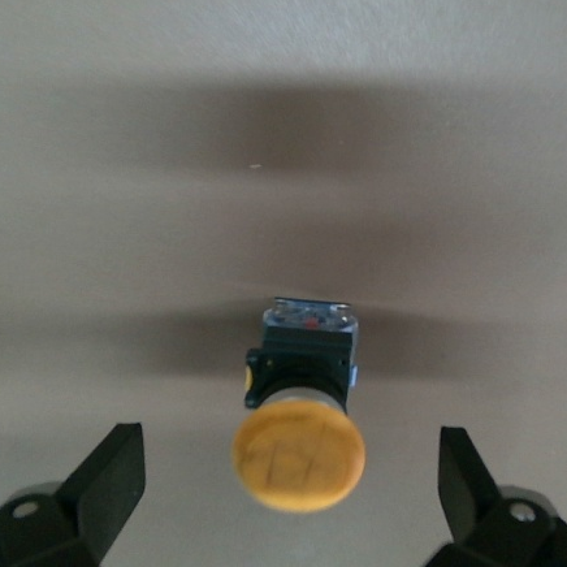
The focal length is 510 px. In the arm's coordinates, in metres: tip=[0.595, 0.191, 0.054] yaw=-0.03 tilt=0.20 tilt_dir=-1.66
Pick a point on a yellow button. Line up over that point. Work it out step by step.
Yellow button: pixel (298, 461)
Where the gripper would land: (296, 440)
Gap right in the image ≈ 0.003 m
Gap up in the image ≈ 0.011 m (as if seen from straight overhead; perspective puts the point's pixel below the landing spot)
Image right, in the arm's axes = (cos(yaw), sin(yaw)) = (cos(-0.03), sin(-0.03)) = (1.000, -0.030)
Image up, in the arm's axes = (-sin(yaw), cos(yaw)) = (0.030, 1.000)
Move = gap right · image right + gap up · image up = 0.003 · (1.000, -0.030) + 0.011 · (0.030, 1.000) = (0.003, 0.011) m
Target = tip + move = (0.595, 0.191) + (0.003, 0.011) = (0.598, 0.202) m
Length of the move = √(0.003² + 0.011²) = 0.011 m
Lined up already (within 0.02 m)? 0.011 < 0.02, so yes
